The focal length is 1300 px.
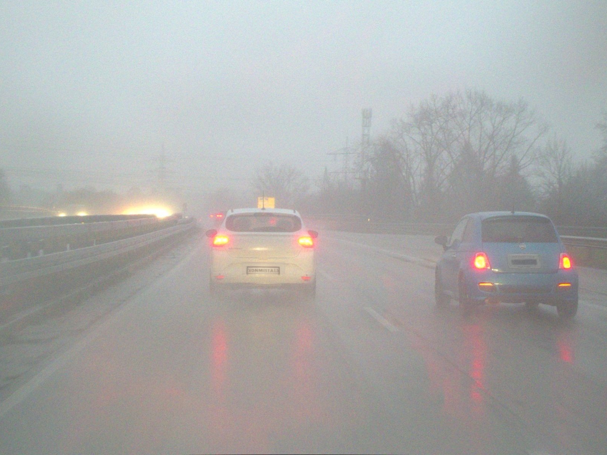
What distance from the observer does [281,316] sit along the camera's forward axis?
1957 centimetres

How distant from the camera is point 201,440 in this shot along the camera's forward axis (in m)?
8.31

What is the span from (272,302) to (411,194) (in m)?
3.49

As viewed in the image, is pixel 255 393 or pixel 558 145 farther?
pixel 255 393

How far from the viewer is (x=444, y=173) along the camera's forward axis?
1720cm

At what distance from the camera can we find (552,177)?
17.0m

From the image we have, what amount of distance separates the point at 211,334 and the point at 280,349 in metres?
1.07

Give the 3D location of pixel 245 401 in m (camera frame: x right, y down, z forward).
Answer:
(-0.88, 2.60, 19.51)

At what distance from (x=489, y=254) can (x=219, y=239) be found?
14.9 ft

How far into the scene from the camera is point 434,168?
17261 mm

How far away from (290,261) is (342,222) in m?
0.99

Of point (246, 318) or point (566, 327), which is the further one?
point (246, 318)

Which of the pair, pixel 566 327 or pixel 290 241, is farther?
pixel 290 241

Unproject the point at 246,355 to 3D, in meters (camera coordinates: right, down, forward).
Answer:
(-0.86, 1.91, 19.47)

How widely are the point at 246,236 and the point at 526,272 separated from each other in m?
4.68

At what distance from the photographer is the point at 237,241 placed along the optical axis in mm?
19678

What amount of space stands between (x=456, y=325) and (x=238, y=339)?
13.2ft

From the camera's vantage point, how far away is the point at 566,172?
17.1 m

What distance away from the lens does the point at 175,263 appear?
64.1 feet

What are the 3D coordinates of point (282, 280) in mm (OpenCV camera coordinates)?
(-325, 797, 19555)

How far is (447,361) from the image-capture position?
672 inches
